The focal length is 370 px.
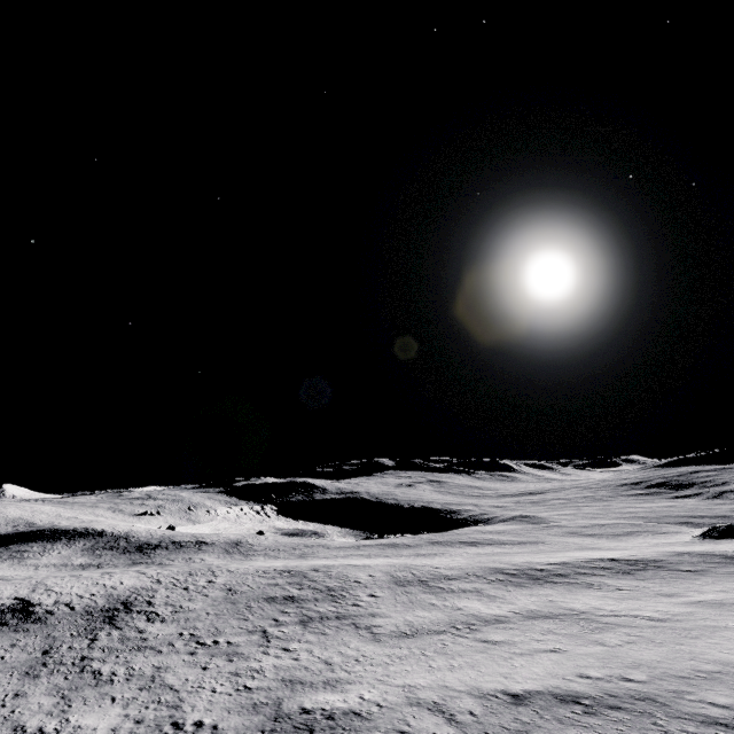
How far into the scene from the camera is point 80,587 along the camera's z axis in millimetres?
39625

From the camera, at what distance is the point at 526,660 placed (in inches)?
745

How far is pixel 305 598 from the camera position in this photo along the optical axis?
35625 millimetres

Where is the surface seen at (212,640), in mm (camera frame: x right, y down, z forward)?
(-11105, 19693, 26422)

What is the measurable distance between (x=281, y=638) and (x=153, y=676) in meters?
8.01

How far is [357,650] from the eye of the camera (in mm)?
22953

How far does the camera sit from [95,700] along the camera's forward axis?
19312 millimetres

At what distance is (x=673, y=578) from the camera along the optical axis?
34812 mm

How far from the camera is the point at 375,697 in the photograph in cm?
1656

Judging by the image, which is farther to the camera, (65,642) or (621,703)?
(65,642)

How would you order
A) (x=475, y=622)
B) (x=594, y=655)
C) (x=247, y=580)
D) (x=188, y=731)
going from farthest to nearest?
(x=247, y=580)
(x=475, y=622)
(x=594, y=655)
(x=188, y=731)

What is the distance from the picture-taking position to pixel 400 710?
49.8 ft

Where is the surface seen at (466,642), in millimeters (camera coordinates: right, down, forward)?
(6120, 17016, 22641)

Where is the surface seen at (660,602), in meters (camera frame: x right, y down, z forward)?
(22.37, 17.99, 28.02)

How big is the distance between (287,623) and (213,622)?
6389mm

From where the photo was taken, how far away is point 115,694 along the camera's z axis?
19.8m

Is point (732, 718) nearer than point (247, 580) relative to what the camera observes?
Yes

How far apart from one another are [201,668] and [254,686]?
16.8ft

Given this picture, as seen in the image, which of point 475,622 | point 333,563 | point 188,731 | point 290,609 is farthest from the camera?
point 333,563

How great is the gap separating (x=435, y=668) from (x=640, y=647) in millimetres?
10625

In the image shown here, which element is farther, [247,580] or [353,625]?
[247,580]

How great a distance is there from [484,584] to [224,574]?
31120 millimetres

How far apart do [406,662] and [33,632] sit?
1205 inches
